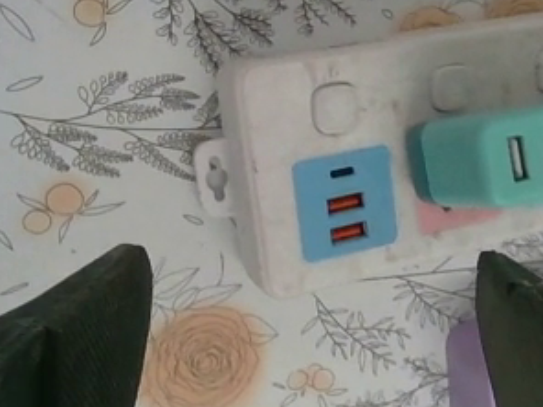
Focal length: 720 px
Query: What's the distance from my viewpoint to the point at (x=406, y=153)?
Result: 23.7 centimeters
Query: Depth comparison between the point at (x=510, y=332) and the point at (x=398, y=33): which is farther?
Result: the point at (x=398, y=33)
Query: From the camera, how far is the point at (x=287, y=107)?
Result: 22.1 centimeters
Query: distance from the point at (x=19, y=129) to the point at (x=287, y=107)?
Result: 8.4 centimeters
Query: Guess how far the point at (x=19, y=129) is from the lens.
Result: 22.7 centimeters
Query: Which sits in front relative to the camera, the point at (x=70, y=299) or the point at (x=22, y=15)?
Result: the point at (x=70, y=299)
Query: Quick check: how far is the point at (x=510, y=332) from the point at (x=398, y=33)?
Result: 16.4 centimeters
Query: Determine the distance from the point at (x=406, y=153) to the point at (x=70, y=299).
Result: 14.8 centimeters
